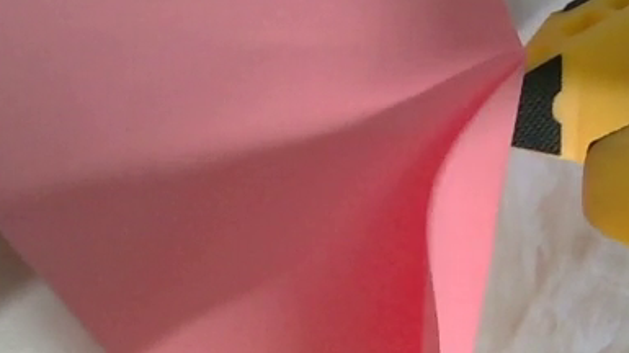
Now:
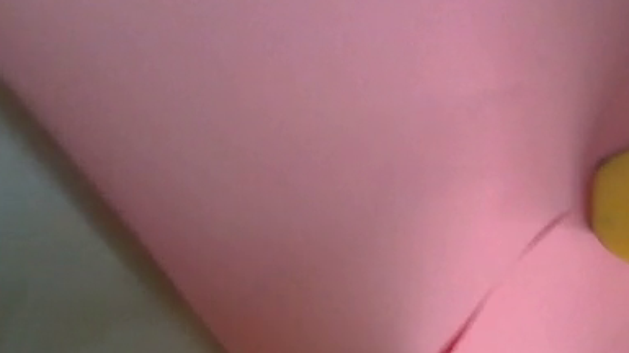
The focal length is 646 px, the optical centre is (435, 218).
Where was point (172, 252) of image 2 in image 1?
[45, 234]
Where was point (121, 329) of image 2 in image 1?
[14, 282]
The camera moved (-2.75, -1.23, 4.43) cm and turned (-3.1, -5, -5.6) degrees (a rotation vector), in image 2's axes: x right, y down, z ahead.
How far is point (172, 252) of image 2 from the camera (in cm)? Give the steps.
In image 1: (45, 234)
Lens distortion: small
Corrected for the turn = (45, 234) rotated by (3.1, 5, 5.6) degrees = (120, 165)
Shift in y = 165 - 252 = -87 px
Pixels from centre = 165 - 218 = -53 px
Depth = (focal length * move down - pixels from centre * move ahead) / shift = (646 * (-1.23) - (-53) * 4.43) / (-87) = (-794.58 - (-234.79)) / (-87) = -559.79 / (-87) = 6.4 cm
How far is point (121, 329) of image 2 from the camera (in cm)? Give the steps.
In image 1: (14, 282)
Lens distortion: small
Corrected for the turn = (14, 282) rotated by (3.1, 5, 5.6) degrees = (89, 208)
Shift in y = 208 - 329 = -121 px
Pixels from centre = 208 - 218 = -10 px
Depth = (focal length * move down - pixels from centre * move ahead) / shift = (646 * (-1.23) - (-10) * 4.43) / (-121) = (-794.58 - (-44.3)) / (-121) = -750.28 / (-121) = 6.2 cm
